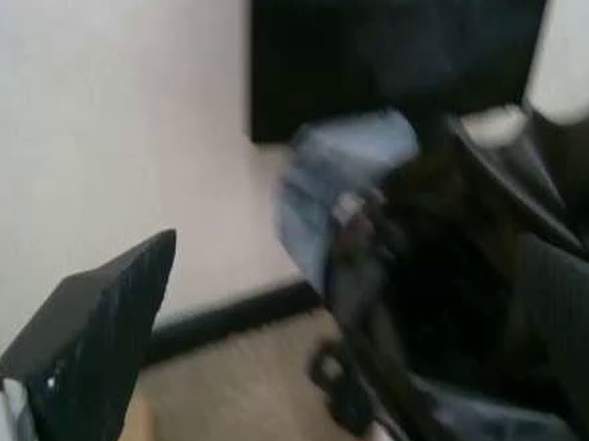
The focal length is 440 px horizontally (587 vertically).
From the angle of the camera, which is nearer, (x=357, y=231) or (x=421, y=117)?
(x=357, y=231)

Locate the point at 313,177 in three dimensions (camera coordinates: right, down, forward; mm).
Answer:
(15, -24, 324)

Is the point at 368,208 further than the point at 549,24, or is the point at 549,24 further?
the point at 549,24

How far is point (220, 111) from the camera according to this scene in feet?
1.52

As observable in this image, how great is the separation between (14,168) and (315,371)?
1.235 ft

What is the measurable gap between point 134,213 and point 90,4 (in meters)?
0.17

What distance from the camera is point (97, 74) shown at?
0.41 meters

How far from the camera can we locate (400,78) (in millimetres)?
438

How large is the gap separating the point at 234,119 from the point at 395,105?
170mm

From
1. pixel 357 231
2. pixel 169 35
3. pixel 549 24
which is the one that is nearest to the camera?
pixel 357 231

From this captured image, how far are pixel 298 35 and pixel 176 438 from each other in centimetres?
36.7

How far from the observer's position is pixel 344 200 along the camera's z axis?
297 millimetres

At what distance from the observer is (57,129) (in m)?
0.42

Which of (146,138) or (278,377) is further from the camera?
(278,377)

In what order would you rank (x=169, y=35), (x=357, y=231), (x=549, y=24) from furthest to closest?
(x=549, y=24) → (x=169, y=35) → (x=357, y=231)

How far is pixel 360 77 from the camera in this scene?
16.77 inches

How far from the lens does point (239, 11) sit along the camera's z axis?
429mm

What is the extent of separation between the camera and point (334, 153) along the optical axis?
0.32m

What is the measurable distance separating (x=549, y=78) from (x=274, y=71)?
406 mm

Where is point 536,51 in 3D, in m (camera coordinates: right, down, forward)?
(0.265, -0.138, 0.469)

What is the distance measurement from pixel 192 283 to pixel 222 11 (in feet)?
0.81

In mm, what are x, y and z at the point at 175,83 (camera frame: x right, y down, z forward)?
(-117, -101, 437)

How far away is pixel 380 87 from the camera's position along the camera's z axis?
43.7 centimetres
